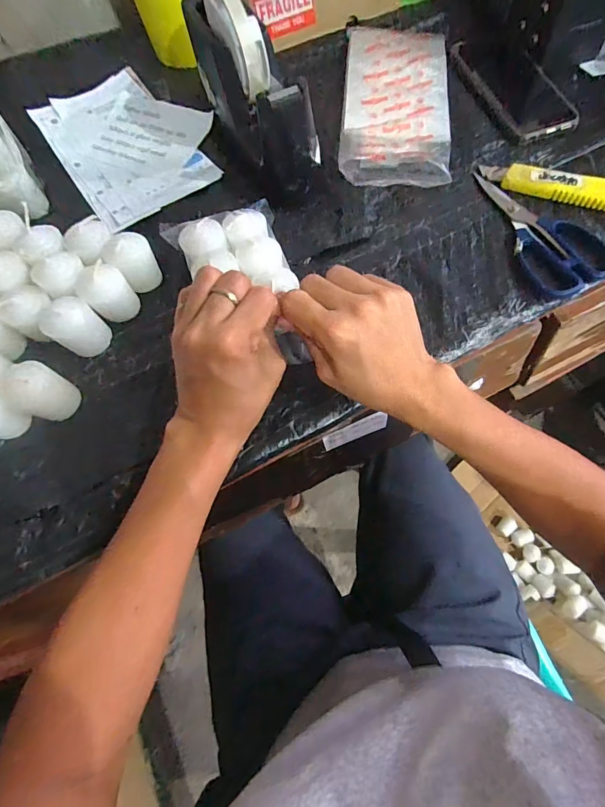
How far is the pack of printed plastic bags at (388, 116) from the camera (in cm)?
43.6
